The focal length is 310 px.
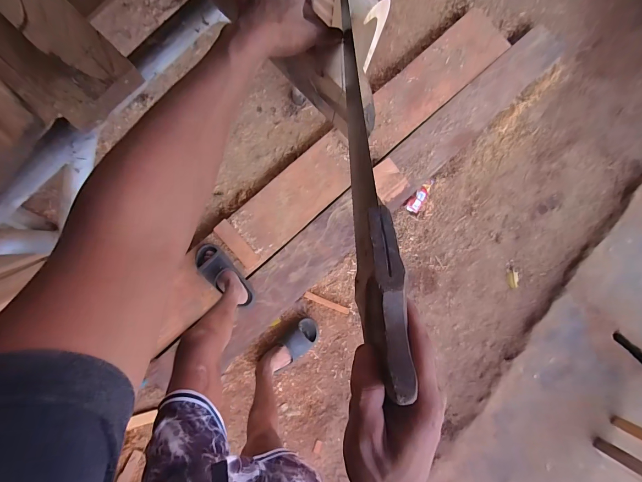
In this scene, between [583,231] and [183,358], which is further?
[583,231]

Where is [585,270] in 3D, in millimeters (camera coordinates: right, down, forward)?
(1076, 120, 1272)

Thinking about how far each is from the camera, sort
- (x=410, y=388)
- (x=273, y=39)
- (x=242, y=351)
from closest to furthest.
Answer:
(x=410, y=388), (x=273, y=39), (x=242, y=351)

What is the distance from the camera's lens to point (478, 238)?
1.321 m

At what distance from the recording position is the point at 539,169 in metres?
1.370

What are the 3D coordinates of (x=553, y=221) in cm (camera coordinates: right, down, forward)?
(98.7, -8.4, 132.5)

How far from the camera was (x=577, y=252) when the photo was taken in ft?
4.242

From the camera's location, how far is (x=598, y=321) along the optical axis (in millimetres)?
1221

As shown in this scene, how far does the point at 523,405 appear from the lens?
1.203 metres

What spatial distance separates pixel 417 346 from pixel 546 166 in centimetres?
151.6

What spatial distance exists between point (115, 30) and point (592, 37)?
2072 mm

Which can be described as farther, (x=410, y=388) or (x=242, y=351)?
(x=242, y=351)

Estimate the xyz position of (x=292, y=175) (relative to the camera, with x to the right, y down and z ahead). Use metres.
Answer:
(-0.112, -0.255, 1.215)

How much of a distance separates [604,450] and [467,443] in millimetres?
541

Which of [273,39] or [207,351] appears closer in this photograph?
[273,39]

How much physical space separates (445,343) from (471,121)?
930mm

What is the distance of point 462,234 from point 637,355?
33.10 inches

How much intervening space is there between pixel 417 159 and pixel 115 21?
1.309m

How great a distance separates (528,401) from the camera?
1.209 m

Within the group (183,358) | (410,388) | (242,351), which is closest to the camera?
(410,388)

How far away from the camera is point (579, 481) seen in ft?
4.051

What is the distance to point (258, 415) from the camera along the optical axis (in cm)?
94.2

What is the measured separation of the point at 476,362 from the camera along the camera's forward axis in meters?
1.241
